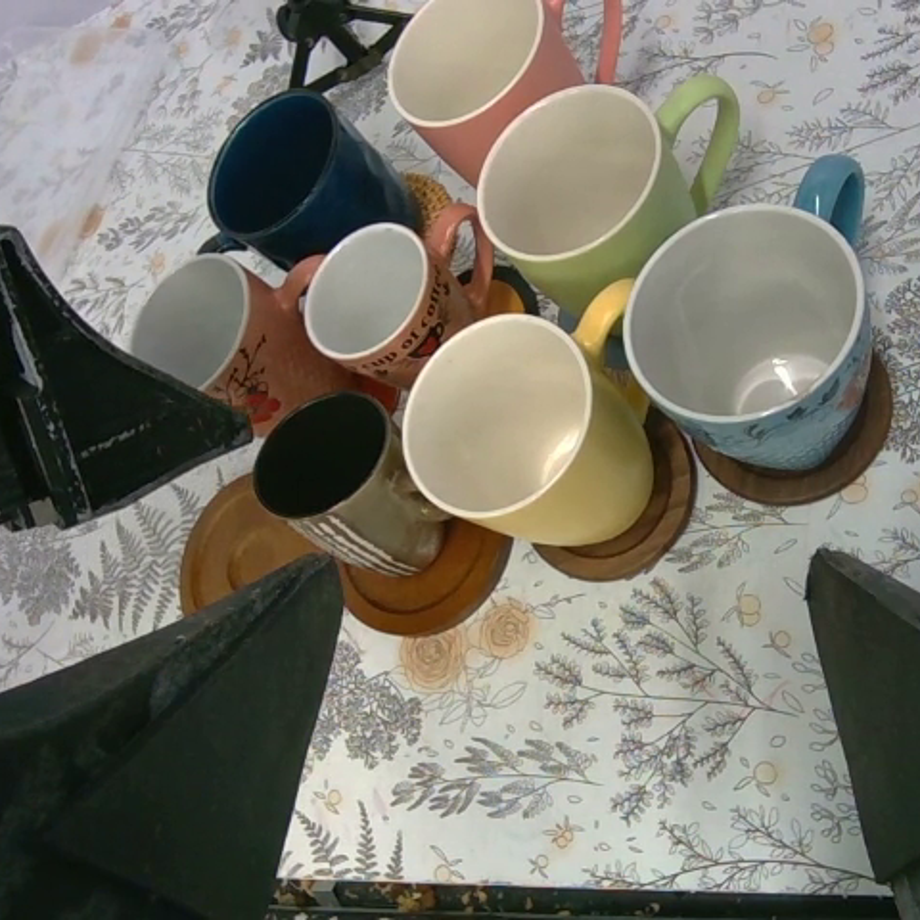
Left/right direction to push the yellow cup to the brown wooden coaster seen at (775, 487): right.
Relative to the brown wooden coaster seen at (775, 487), the bare wooden coaster seen at (244, 541) is on the left in the image.
